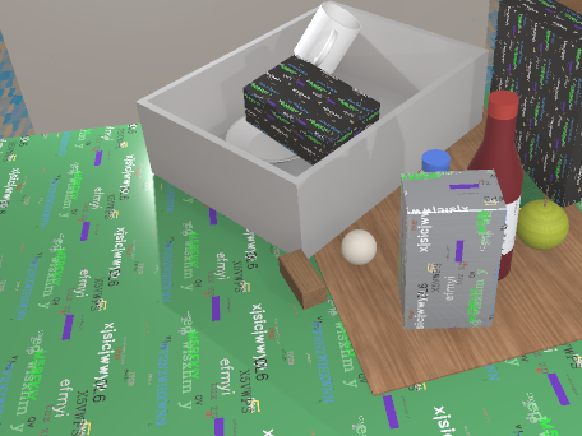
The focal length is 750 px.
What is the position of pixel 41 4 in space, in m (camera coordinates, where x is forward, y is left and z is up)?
(1.325, 0.443, 0.380)

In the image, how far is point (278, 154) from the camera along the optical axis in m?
1.091

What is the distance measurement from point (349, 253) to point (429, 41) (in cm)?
40.1

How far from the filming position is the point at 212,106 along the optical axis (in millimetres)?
1111

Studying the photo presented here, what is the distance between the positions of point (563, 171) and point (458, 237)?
0.274 metres

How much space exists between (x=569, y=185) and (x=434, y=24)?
23.22 inches

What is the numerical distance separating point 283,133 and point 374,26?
0.264 m

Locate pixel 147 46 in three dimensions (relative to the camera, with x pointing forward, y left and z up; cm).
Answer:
(139.6, 26.8, 32.1)

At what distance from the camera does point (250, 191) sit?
924 mm

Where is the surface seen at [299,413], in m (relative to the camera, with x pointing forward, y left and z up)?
(0.760, -0.008, -0.195)

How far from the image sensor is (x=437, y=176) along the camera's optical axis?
762mm

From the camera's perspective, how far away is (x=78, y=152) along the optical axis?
115.2cm

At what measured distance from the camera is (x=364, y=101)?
1.028 metres

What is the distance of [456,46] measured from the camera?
1.079 metres

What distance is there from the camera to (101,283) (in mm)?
925

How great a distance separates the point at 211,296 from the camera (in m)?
0.894

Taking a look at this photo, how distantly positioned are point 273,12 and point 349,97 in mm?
420
